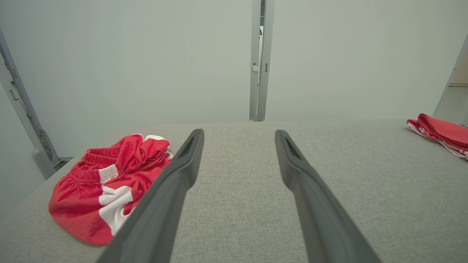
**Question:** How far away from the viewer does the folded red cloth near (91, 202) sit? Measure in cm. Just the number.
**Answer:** 22

